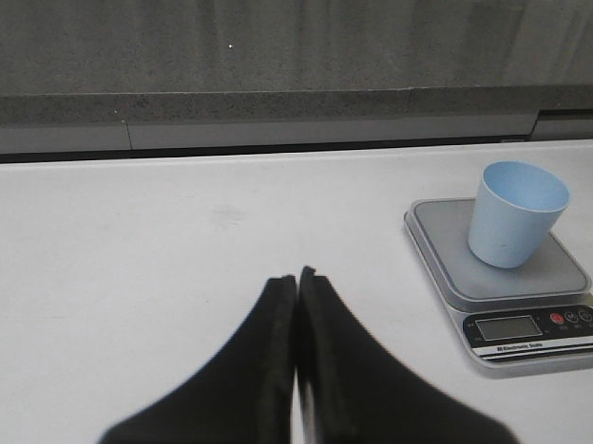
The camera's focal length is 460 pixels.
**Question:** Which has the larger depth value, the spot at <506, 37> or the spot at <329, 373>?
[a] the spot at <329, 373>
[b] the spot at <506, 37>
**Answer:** b

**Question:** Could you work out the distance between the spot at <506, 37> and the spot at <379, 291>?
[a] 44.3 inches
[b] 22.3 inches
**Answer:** b

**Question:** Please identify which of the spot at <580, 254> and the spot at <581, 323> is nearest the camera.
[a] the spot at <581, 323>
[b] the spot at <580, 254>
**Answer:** a

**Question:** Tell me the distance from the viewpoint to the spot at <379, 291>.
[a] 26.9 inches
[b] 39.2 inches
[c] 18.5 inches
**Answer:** c

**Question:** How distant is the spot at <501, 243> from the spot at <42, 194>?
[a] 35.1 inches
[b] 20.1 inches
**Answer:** b

